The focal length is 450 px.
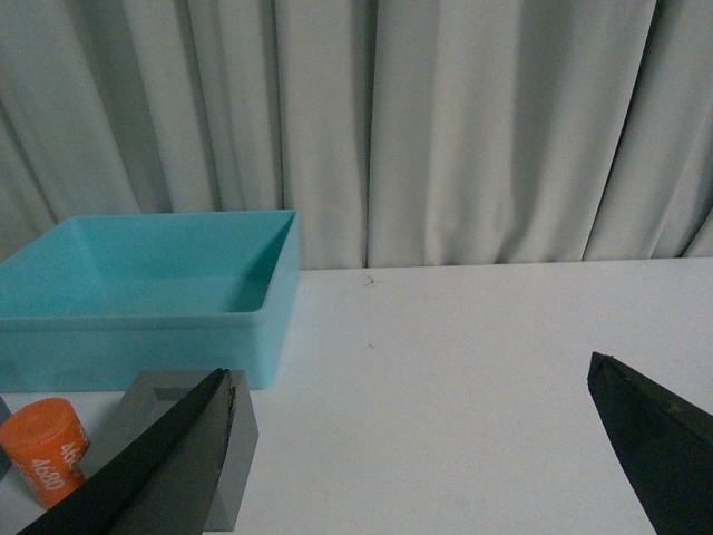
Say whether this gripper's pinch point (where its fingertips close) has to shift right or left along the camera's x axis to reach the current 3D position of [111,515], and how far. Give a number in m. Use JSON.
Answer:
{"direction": "left", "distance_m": 0.042}

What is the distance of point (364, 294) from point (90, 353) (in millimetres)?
326

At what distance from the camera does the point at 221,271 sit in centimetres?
64.0

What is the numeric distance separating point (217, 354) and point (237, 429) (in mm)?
92

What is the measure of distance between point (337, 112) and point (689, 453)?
0.531 meters

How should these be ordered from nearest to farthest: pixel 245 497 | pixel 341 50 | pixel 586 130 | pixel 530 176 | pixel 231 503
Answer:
pixel 231 503
pixel 245 497
pixel 341 50
pixel 586 130
pixel 530 176

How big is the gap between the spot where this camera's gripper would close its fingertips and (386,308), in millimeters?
480

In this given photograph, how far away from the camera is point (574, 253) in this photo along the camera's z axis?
0.657m

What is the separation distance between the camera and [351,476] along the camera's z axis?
1.224 feet

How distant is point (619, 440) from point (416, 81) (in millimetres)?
491

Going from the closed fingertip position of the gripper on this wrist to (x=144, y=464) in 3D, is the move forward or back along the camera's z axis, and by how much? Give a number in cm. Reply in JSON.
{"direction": "back", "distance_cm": 3.1}

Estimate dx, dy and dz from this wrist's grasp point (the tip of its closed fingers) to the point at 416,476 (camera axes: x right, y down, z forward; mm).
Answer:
(42, 149, 271)

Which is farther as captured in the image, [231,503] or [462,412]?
[462,412]

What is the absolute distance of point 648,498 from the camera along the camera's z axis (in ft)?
0.275

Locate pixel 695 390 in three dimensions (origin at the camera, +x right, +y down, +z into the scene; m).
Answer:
(0.343, 0.119, 0.445)

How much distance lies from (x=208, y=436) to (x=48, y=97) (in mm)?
600

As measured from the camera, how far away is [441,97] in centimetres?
52.3

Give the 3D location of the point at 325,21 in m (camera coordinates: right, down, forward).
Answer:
(-0.035, -0.281, 0.492)

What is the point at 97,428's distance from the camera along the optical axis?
0.423 m

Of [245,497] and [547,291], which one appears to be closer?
[245,497]

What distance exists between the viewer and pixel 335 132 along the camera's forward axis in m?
0.559

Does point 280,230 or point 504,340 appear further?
point 280,230

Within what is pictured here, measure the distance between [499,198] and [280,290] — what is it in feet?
1.109

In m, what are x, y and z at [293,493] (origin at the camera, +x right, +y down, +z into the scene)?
(-0.052, 0.181, 0.362)

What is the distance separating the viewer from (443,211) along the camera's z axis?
62.3cm

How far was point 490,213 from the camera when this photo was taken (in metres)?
0.628

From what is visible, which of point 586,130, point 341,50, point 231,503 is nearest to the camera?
point 231,503
